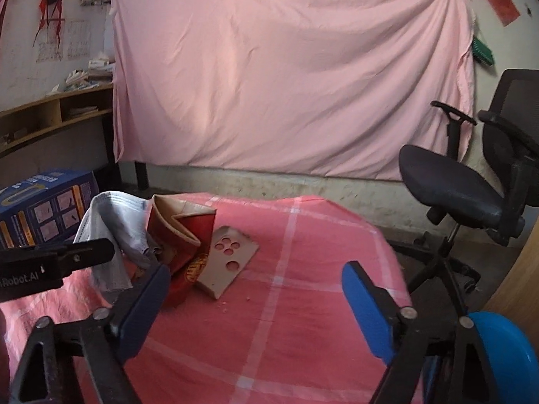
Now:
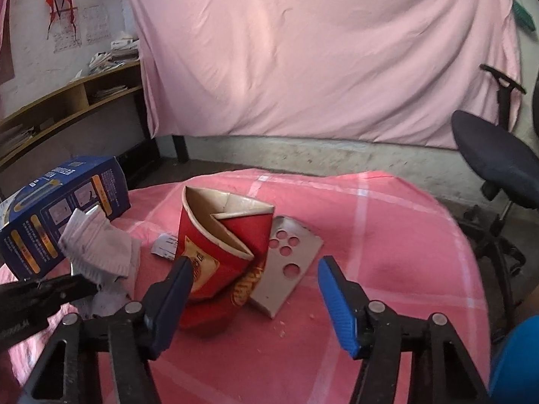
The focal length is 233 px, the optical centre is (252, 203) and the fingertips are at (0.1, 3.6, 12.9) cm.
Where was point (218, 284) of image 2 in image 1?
[175, 266]
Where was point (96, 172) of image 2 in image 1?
[76, 182]
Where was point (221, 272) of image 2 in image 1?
[178, 257]
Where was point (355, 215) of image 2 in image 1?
[286, 227]
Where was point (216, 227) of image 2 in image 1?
[175, 224]
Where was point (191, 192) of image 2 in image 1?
[158, 199]
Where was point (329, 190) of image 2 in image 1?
[266, 208]
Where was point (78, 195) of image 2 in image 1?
[59, 200]
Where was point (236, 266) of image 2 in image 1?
[188, 252]
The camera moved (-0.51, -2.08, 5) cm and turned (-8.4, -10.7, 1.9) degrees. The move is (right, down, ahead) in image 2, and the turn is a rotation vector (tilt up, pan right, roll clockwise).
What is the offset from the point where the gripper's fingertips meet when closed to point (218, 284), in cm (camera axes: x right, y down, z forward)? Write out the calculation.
Match in image 1: (175, 266)
Lens distortion: small
Without the rotation = (175, 266) rotated by (8.4, 10.7, -1.9) degrees = (224, 230)
Parallax in y = 230 - 284 = -54 px
Pixels from centre = 230 - 203 = 27 px
Depth = (focal length * move down - pixels from centre * move ahead) / parallax = (233 * (-2.08) - 27 * 5) / (-54) = (-484.64 - 135) / (-54) = -619.64 / (-54) = 11.5 cm
Right of the camera ~ -1.8 cm
Down from the camera ~ 4.2 cm
From the fingertips = (right, down, depth) - fingertips = (-1.8, 4.2, 11.5) - (0.1, 3.6, 12.9) = (-1.9, 0.6, -1.4) cm
Between the fingers? yes
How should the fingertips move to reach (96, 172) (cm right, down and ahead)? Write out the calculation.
Match in image 1: (76, 182)
Lens distortion: too large to triangulate
Estimated depth ~ 22.6 cm
Right of the camera ~ -18.3 cm
Down from the camera ~ -3.7 cm
From the fingertips = (right, down, depth) - fingertips = (-18.3, -3.7, 22.6) - (0.1, 3.6, 12.9) = (-18.4, -7.3, 9.7) cm
Between the fingers? no
